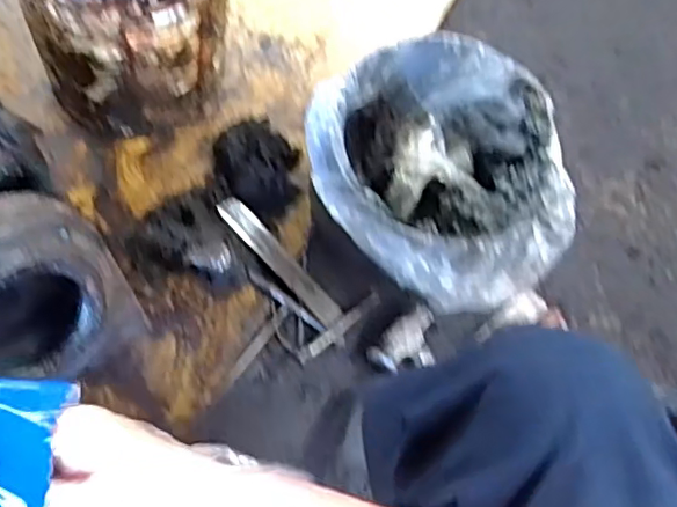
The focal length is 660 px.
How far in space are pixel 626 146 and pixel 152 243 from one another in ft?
2.616

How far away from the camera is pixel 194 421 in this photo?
2.739ft

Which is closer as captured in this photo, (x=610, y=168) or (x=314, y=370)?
(x=314, y=370)

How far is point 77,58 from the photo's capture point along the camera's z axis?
0.799m

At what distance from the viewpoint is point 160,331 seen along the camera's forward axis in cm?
86.3

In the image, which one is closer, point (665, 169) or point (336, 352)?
point (336, 352)

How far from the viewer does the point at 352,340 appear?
923mm

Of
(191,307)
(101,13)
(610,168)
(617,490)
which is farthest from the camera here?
(610,168)

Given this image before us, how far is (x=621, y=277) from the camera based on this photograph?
107.1 cm

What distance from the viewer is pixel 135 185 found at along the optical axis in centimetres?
94.3

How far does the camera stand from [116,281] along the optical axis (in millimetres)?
744

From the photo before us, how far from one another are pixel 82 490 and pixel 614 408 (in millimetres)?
281

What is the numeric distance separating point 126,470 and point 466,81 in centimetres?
74.8

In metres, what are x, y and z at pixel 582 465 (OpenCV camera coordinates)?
(0.123, 0.110, 0.383)

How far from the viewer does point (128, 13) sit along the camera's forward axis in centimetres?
71.0

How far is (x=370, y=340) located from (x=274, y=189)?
0.251 meters

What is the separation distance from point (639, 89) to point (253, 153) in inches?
27.40

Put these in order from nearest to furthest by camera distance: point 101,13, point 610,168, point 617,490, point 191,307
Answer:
point 617,490
point 101,13
point 191,307
point 610,168

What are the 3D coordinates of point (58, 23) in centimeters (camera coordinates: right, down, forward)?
(-34.3, -28.2, 74.1)

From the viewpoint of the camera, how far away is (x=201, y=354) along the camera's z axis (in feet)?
2.838

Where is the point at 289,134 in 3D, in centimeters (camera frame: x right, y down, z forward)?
(-8.0, -18.7, 102.0)

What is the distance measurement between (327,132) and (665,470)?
543 millimetres

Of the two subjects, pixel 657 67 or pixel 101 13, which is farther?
pixel 657 67
